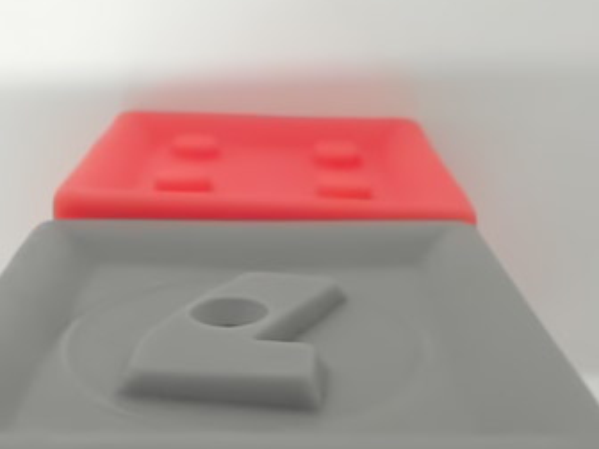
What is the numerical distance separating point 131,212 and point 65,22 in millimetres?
58

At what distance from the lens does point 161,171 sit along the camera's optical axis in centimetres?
12.9

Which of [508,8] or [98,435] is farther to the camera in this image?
[508,8]

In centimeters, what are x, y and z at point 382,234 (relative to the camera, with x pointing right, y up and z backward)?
(1.0, -0.1, -10.9)

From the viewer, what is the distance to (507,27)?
0.158 m

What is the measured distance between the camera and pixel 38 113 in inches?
6.32

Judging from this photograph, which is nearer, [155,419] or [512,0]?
[155,419]

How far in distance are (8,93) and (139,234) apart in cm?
7.0

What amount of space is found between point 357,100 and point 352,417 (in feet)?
0.314

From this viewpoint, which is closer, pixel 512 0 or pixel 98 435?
pixel 98 435

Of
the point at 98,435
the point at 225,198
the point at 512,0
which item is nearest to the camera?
the point at 98,435

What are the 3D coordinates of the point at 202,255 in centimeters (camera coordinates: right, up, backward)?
(-1.1, -0.3, -10.0)

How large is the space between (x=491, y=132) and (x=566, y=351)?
0.152ft

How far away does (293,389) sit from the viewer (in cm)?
7.4

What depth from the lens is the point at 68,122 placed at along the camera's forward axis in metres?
0.161

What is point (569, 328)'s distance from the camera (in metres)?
0.175

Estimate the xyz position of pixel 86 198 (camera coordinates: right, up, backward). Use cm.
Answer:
(-2.7, 0.3, -11.3)

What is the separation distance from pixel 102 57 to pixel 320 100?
3.9 centimetres

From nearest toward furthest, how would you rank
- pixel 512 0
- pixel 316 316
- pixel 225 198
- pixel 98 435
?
pixel 98 435
pixel 316 316
pixel 225 198
pixel 512 0

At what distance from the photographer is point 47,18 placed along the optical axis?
0.156m

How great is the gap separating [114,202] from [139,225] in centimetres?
1.0

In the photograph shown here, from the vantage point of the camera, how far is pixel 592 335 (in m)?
0.175

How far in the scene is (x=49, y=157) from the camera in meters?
0.163
